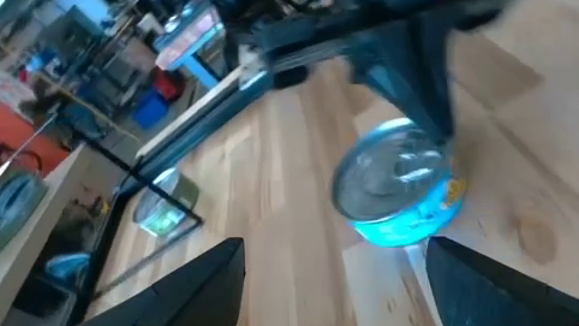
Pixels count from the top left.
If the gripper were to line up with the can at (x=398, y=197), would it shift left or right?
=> right
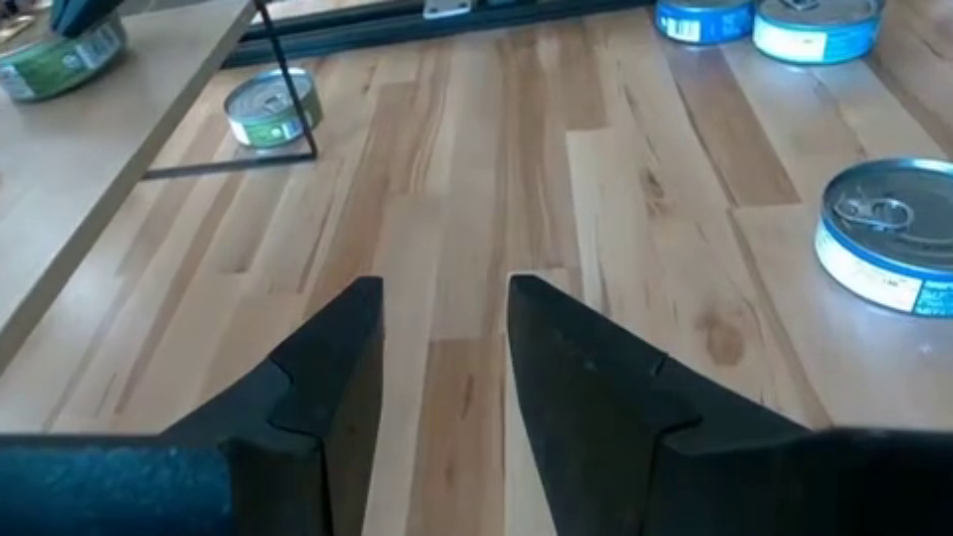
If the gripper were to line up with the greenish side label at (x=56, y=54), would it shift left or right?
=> left
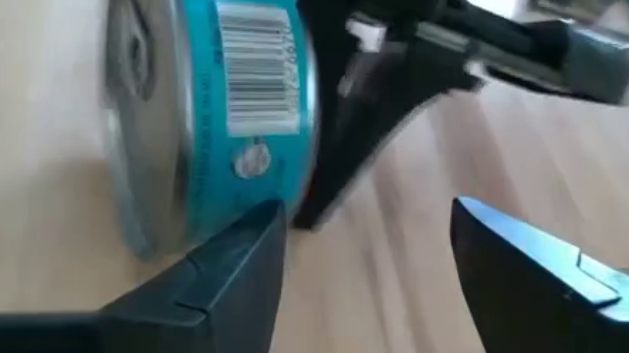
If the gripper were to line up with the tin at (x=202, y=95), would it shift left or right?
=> left
